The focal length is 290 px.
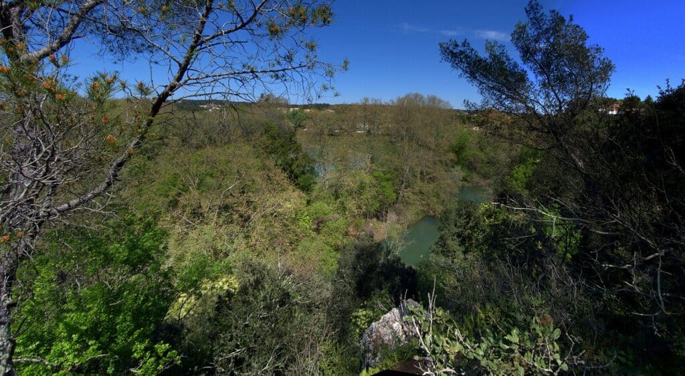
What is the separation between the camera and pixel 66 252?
3646 mm

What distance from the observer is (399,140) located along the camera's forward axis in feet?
73.6

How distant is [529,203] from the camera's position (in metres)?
5.13

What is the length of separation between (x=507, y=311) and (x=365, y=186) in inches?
630

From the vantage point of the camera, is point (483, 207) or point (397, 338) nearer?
point (397, 338)

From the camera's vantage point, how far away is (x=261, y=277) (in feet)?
21.6

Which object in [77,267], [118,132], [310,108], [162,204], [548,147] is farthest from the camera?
[162,204]

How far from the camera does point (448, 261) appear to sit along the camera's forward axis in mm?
10773

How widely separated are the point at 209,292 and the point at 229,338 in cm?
138

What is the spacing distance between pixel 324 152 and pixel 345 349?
47.0ft

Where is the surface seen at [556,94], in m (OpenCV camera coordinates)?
(4.07, -1.78, 5.42)

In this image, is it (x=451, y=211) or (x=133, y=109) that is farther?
(x=451, y=211)

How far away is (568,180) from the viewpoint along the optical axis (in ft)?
18.5

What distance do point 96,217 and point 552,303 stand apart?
604 centimetres

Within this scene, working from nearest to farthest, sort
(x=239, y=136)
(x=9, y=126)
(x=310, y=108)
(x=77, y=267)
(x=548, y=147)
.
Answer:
(x=9, y=126)
(x=310, y=108)
(x=77, y=267)
(x=548, y=147)
(x=239, y=136)

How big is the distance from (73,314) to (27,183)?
6.16ft

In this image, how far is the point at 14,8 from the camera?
2078 mm

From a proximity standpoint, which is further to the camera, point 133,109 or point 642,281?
point 642,281

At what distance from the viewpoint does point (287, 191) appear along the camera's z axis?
50.6 ft

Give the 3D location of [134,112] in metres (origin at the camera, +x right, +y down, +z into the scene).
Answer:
(-1.61, -0.58, 2.21)

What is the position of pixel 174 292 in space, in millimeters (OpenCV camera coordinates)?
(-2927, 1817, 4992)

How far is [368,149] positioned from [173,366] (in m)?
18.4

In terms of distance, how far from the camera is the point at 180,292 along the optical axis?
532cm
